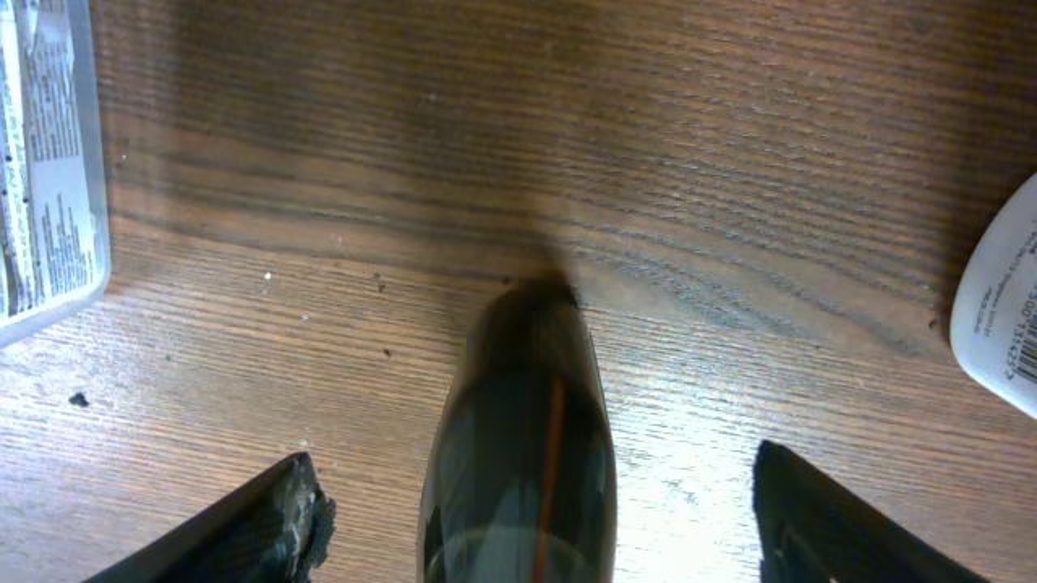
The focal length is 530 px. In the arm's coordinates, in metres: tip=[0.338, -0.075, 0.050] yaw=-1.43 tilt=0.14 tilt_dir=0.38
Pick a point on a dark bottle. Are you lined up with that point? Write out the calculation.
Dark bottle: at (516, 519)
Where the gripper would land: (521, 351)
Error right in the picture: about 0.002 m
Error up in the picture: about 0.011 m (as if seen from straight overhead; perspective puts the point's pixel below the landing spot)
Picture right, in the arm's axes = (cos(yaw), sin(yaw)) = (cos(-1.43), sin(-1.43)) = (0.140, -0.990)
Picture up, in the arm's axes = (-sin(yaw), cos(yaw)) = (0.990, 0.140)
Move = error right * picture right + error up * picture up = 0.002 * (0.140, -0.990) + 0.011 * (0.990, 0.140) = (0.011, 0.000) m
New position = tip + move = (0.338, -0.075) + (0.011, 0.000) = (0.349, -0.075) m
Length of the move = sqrt(0.011^2 + 0.000^2) = 0.011 m
Lined up (within 0.02 m)? 0.011 < 0.02, so yes
